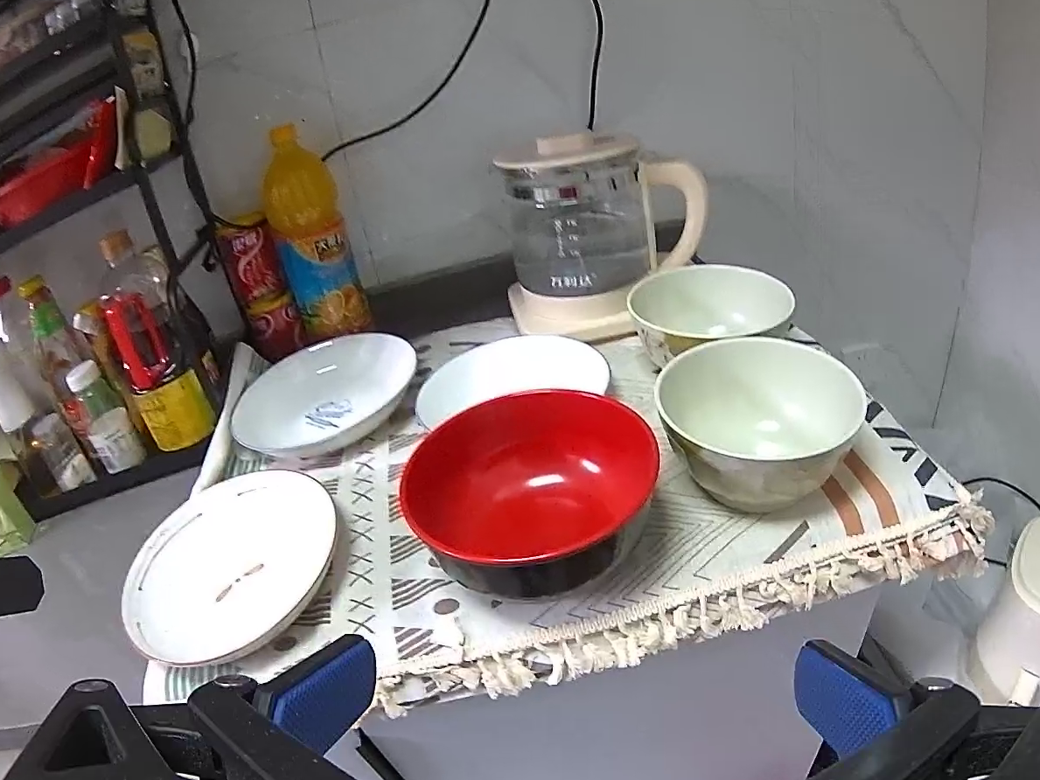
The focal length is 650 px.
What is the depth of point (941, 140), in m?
0.788
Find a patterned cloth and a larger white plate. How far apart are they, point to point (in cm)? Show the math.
Patterned cloth: at (707, 569), depth ≈ 42.0 cm
Larger white plate: at (522, 364), depth ≈ 59.9 cm
Offset across the image ≈ 21.7 cm
Depth offset = 59.9 − 42.0 = 17.9 cm
Total distance = √(offset across the image² + depth offset²) = √(21.7² + 17.9²) = 28.1 cm
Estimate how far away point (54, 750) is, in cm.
6.0
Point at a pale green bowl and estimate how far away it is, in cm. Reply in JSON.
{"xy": [761, 419], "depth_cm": 49.6}
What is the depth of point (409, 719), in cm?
47.0
